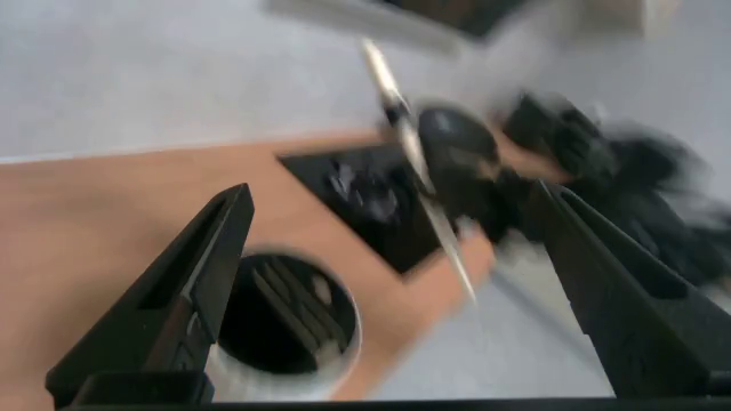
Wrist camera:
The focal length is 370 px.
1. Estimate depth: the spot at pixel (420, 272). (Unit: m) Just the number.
0.705
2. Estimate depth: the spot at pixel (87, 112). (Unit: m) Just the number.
0.563
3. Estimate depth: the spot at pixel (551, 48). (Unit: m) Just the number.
1.575
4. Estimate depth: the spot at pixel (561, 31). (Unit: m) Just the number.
1.513
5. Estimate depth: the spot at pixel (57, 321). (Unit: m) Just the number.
0.412
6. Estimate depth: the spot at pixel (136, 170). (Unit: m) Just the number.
0.635
